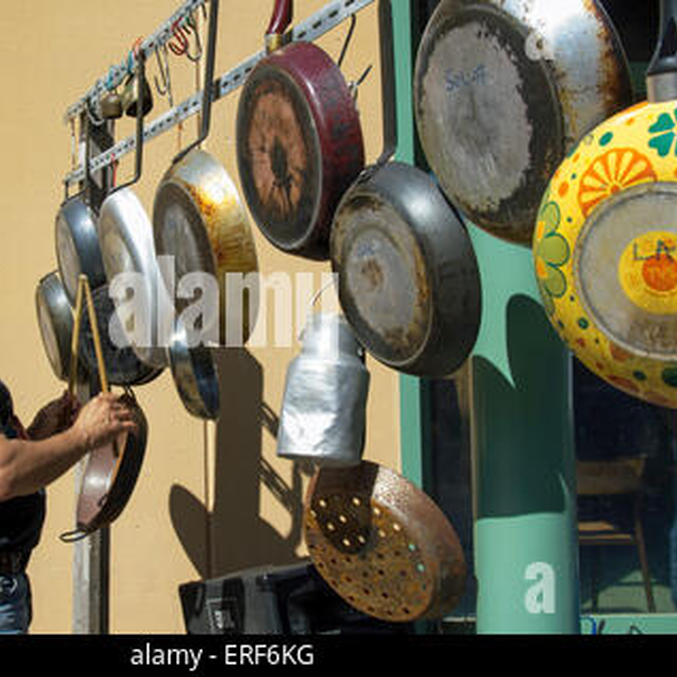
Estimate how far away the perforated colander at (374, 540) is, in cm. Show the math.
Endpoints: (306, 547), (463, 548)
Actual span ~ 28.6 cm
Apparent span = sqrt((463 - 306)**2 + (548 - 547)**2) = 157 px
Focal length ~ 1000 px
Distance = focal length * actual span / apparent span = 1000 * 28.6 / 157 = 182.2 cm
